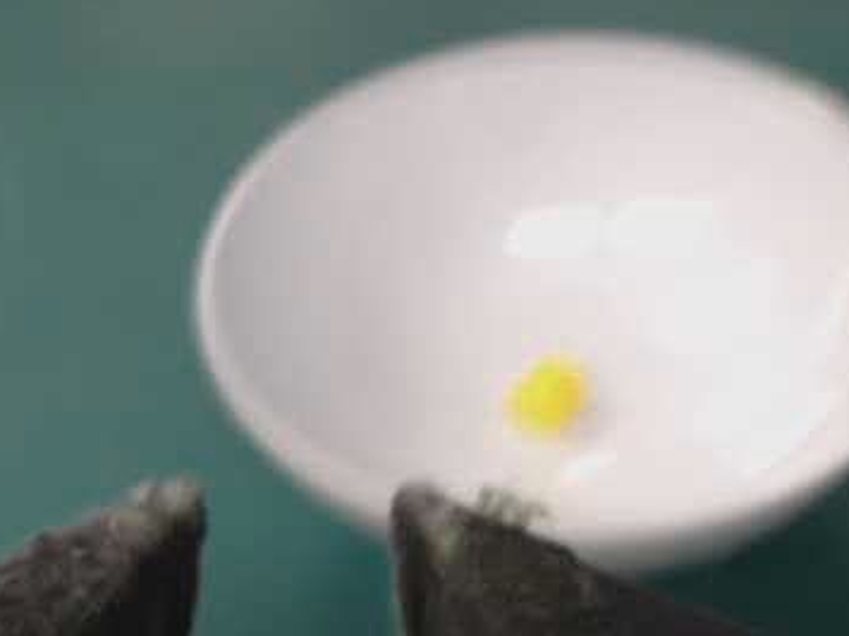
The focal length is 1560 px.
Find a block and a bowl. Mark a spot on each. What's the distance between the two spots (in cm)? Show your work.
Block: at (546, 393), depth ≈ 35.2 cm
Bowl: at (355, 283), depth ≈ 37.3 cm
Gap in the image plane ≈ 5.1 cm
Depth gap = 37.3 − 35.2 = 2.1 cm
Total distance = √(gap in the image plane² + depth gap²) = √(5.1² + 2.1²) = 5.5 cm
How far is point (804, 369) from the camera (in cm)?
34.5
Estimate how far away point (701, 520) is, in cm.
27.3
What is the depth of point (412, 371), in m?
0.37
